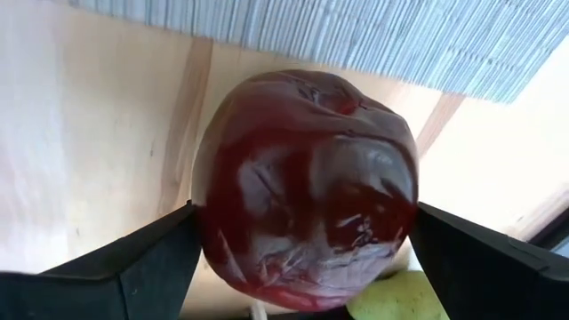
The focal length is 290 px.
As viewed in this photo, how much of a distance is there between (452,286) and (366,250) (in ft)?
0.087

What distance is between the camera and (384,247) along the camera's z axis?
87 millimetres

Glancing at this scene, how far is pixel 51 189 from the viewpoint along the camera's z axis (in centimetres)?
12.0

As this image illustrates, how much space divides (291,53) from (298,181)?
0.203 ft

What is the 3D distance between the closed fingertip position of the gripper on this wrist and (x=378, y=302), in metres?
0.181

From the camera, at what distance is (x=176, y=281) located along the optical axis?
8.2 centimetres

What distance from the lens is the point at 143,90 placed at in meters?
0.107

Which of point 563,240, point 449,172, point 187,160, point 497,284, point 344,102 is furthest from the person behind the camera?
point 563,240

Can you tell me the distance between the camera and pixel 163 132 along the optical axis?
11.9 centimetres

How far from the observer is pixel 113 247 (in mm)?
67

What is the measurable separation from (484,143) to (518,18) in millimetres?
82

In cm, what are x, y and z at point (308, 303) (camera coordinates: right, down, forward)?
(0.8, 4.5, 9.1)

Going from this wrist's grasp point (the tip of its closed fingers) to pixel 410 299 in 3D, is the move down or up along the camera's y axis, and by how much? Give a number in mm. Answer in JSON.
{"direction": "down", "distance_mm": 94}

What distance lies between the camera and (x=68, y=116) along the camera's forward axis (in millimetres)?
104

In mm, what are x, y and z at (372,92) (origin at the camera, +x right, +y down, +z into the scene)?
(44, -34, 139)

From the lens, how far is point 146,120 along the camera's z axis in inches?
4.48

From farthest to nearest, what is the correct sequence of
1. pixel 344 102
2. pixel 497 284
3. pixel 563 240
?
1. pixel 563 240
2. pixel 344 102
3. pixel 497 284

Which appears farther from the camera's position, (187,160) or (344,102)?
(187,160)

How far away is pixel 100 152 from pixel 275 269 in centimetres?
8.7

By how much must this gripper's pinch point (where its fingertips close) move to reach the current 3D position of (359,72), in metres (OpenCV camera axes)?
(0.024, -0.059, 0.021)

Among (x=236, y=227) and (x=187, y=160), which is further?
(x=187, y=160)

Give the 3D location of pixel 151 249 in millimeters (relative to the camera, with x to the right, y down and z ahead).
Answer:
(-32, 21, 69)

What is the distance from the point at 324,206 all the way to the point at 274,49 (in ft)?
0.221

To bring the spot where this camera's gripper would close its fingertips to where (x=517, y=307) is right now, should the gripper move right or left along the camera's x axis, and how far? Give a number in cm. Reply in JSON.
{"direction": "right", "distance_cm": 4.1}

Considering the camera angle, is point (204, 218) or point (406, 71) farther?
point (406, 71)

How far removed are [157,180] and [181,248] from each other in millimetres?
57

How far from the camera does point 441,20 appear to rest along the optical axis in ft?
0.414
